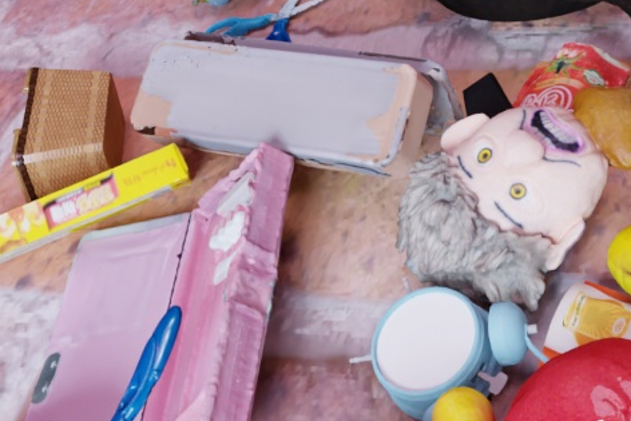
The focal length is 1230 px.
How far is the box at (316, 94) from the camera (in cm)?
85.1
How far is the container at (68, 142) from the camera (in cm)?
89.7
